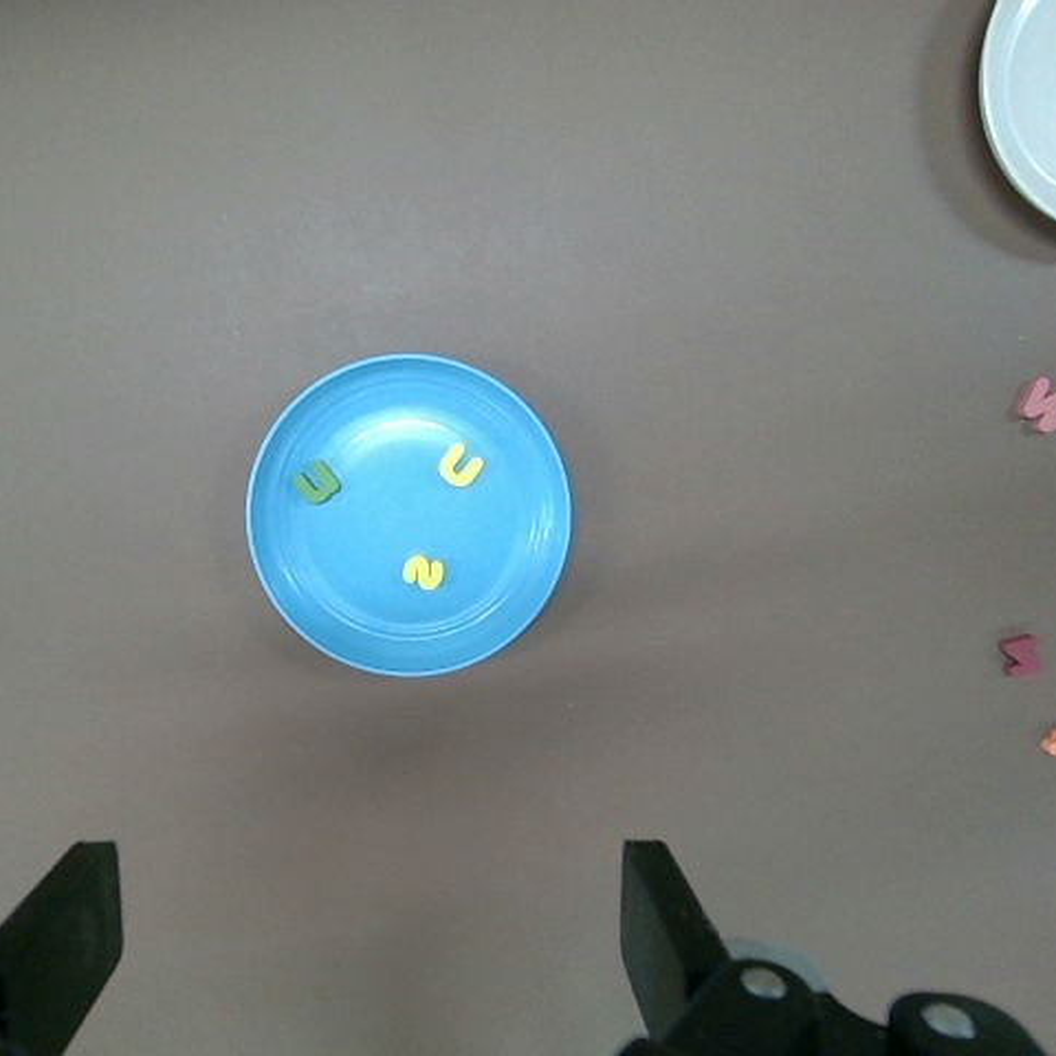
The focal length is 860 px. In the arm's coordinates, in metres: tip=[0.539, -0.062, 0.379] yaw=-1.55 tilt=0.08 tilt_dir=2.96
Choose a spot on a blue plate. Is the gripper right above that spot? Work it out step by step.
Blue plate: at (403, 551)
Where the gripper would land: (420, 535)
Error right in the image ≈ -0.011 m
Error up in the image ≈ -0.010 m
Image right, in the arm's axes = (cos(yaw), sin(yaw)) = (cos(-1.55), sin(-1.55)) = (0.021, -1.000)
Image up, in the arm's axes = (-sin(yaw), cos(yaw)) = (1.000, 0.021)
Move = error right × image right + error up × image up = -0.011 × (0.021, -1.000) + (-0.010) × (1.000, 0.021) = (-0.010, 0.011) m
New position = tip + move = (0.539, -0.062) + (-0.010, 0.011) = (0.529, -0.051) m
Length of the move = √((-0.010)² + 0.011²) = 0.015 m
Lined up (within 0.02 m)? 0.015 < 0.02, so yes
